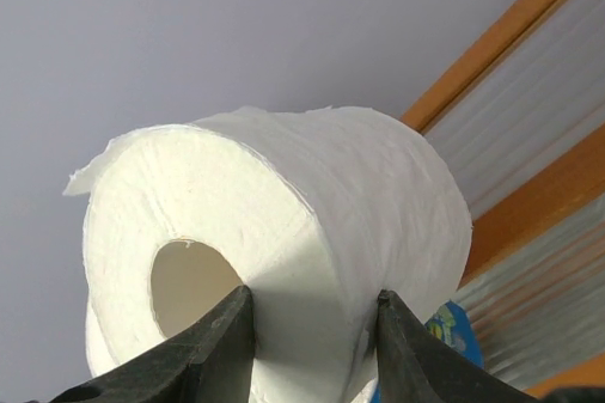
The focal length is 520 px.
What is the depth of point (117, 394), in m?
0.073
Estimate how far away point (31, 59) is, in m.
0.303
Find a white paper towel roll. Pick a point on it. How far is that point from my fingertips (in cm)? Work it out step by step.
Where the fingertips would meet: pixel (315, 298), depth ~ 14.9 cm
White paper towel roll: pixel (303, 206), depth ~ 12.5 cm
Ahead = object depth - fingertip depth = 12.5 - 14.9 = -2.4 cm
Right of the fingertips ~ -0.2 cm
Down from the fingertips ~ -2.5 cm
Straight-line distance = sqrt(ahead**2 + right**2 + down**2) = sqrt((-2.4)**2 + (-0.2)**2 + (-2.5)**2) = 3.5 cm
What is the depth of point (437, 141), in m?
0.267
